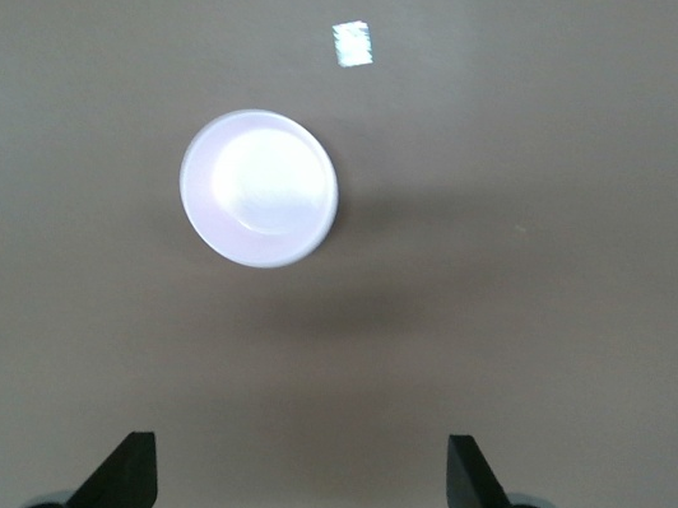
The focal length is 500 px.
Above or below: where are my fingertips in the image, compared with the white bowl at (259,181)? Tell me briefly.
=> The fingertips appear below the white bowl at (259,181) in the image.
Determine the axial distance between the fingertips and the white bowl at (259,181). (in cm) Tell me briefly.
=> 26.1 centimeters more.
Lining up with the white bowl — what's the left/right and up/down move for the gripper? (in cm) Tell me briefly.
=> Approximately 5.4 centimeters left and 10.4 centimeters up.
